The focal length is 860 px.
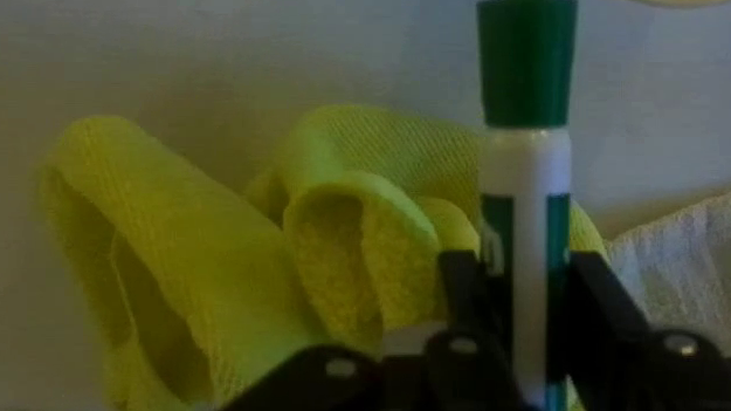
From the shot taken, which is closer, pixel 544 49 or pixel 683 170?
pixel 544 49

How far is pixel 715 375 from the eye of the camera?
119 millimetres

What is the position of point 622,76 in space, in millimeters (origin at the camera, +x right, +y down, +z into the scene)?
(89, -44, 294)

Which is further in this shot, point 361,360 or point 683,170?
point 683,170

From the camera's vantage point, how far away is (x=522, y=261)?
156 millimetres

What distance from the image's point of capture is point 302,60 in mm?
292

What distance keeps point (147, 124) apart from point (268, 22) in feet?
0.19

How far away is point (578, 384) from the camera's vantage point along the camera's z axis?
0.16m

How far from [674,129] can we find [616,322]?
0.597ft

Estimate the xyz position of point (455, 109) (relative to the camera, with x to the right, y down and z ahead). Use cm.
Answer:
(3.1, -3.4, 29.9)

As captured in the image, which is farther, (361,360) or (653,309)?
(653,309)

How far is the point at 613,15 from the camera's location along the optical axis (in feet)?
0.94

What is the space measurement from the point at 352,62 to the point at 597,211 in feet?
0.34

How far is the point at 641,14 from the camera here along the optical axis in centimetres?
28.6

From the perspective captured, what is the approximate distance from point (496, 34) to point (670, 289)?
20.5cm

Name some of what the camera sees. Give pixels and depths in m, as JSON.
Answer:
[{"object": "green marker", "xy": [528, 62], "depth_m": 0.150}]

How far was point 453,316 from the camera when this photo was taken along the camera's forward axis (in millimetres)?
144

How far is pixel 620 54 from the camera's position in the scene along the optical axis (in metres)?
0.29
